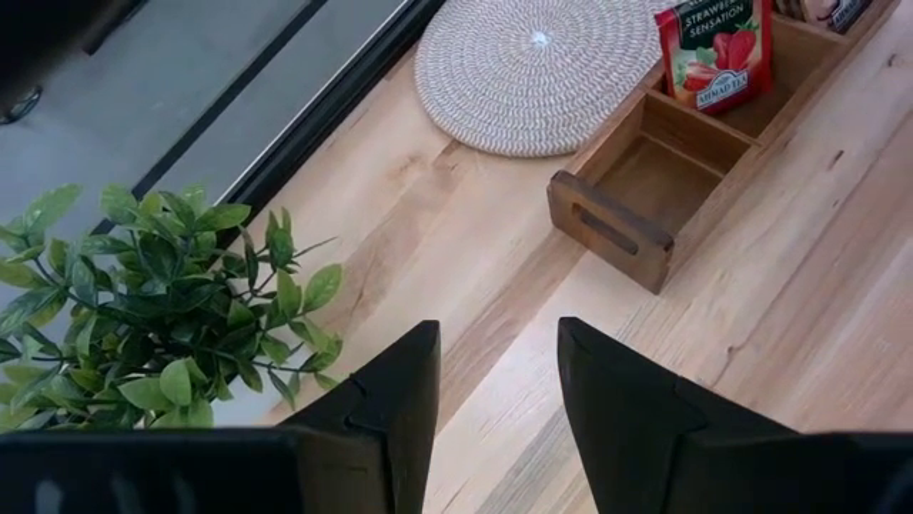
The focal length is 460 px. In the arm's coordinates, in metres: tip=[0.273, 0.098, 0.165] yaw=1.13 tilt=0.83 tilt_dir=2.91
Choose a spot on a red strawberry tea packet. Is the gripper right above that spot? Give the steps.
Red strawberry tea packet: at (715, 30)
Going straight down, the gripper lands at: (546, 425)
Error right in the image ≈ 0.114 m
Error up in the image ≈ 0.193 m
Image right, in the arm's axes = (cos(yaw), sin(yaw)) = (cos(1.13), sin(1.13)) = (0.427, 0.904)
Image up, in the arm's axes = (-sin(yaw), cos(yaw)) = (-0.904, 0.427)
Move = error right × image right + error up × image up = 0.114 × (0.427, 0.904) + 0.193 × (-0.904, 0.427) = (-0.126, 0.185) m
Goal = tip + move = (0.273, 0.098) + (-0.126, 0.185) = (0.147, 0.283) m
Distance to move = √((-0.126)² + 0.185²) = 0.224 m
Lined up (within 0.02 m)? 0.224 ≥ 0.02, so no
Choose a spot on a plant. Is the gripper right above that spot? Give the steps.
Plant: at (176, 316)
Going straight down, the gripper lands at: (546, 425)
Error right in the image ≈ -0.167 m
Error up in the image ≈ 0.042 m
Image right, in the arm's axes = (cos(yaw), sin(yaw)) = (cos(1.13), sin(1.13)) = (0.427, 0.904)
Image up, in the arm's axes = (-sin(yaw), cos(yaw)) = (-0.904, 0.427)
Move = error right × image right + error up × image up = -0.167 × (0.427, 0.904) + 0.042 × (-0.904, 0.427) = (-0.109, -0.133) m
Goal = tip + move = (0.273, 0.098) + (-0.109, -0.133) = (0.164, -0.035) m
Distance to move = √((-0.109)² + (-0.133)²) = 0.172 m
Lined up (within 0.02 m)? 0.172 ≥ 0.02, so no
